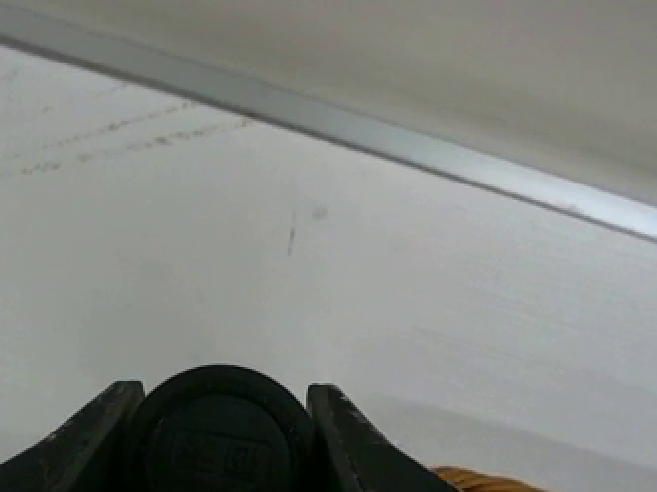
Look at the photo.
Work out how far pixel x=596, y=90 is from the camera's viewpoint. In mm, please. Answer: Pixel x=596, y=90 sits about 430mm away.
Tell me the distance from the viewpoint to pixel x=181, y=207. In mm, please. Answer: Roughly 439mm from the viewpoint.
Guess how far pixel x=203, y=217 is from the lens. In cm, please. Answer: 43.8cm, roughly.
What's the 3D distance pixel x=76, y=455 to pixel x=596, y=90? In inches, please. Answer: My estimate is 15.3in.
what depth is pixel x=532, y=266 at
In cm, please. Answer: Close to 45.1cm.
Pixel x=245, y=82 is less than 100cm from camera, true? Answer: Yes
